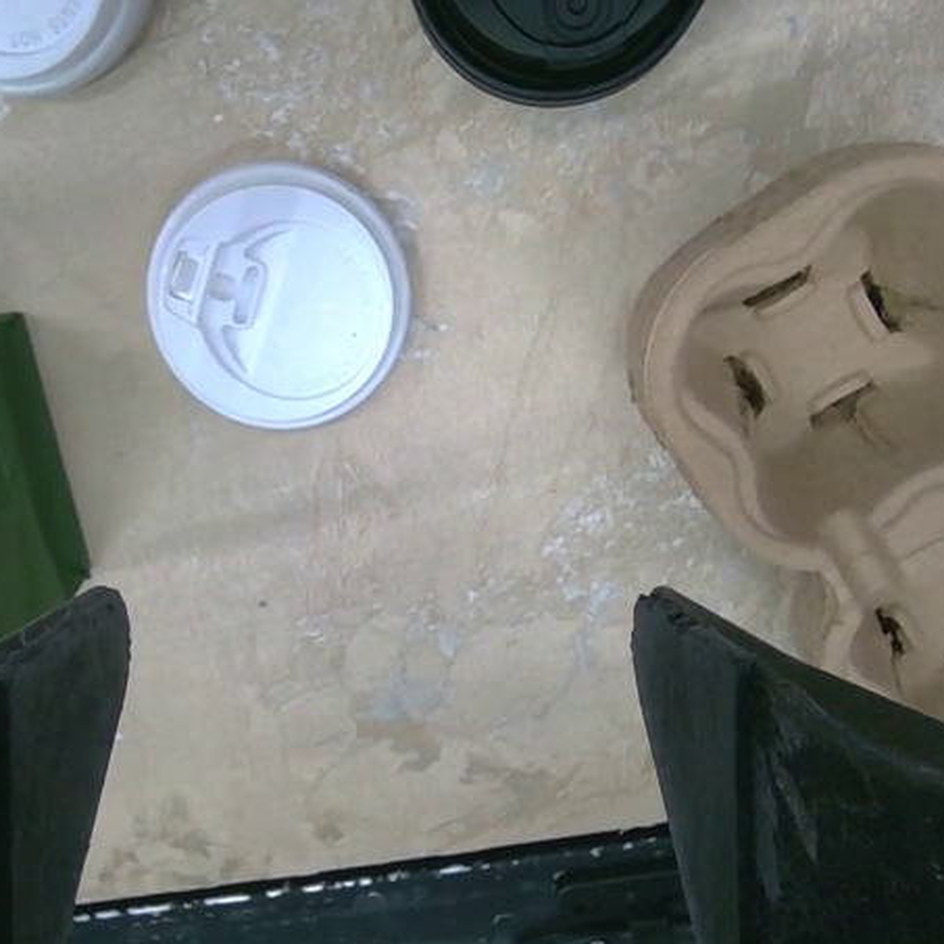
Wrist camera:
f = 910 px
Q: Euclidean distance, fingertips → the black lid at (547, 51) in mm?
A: Around 176 millimetres to the black lid at (547, 51).
